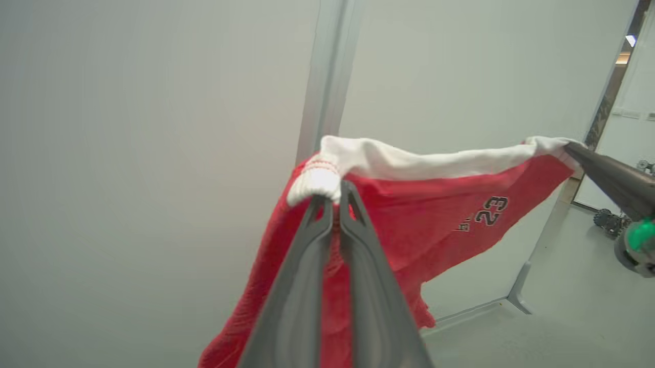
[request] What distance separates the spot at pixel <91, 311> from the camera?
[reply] It's about 0.315 meters away.
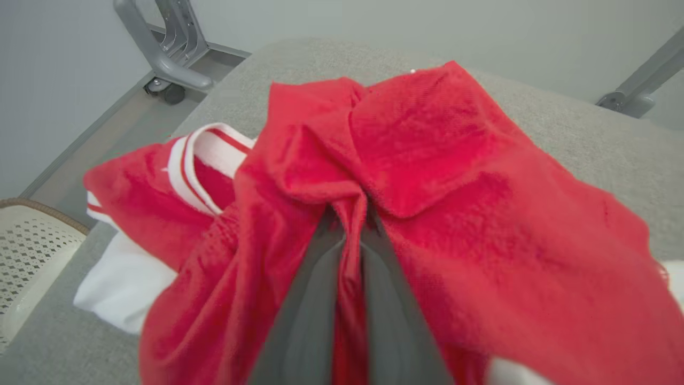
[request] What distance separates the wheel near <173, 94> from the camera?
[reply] It's about 0.654 meters away.
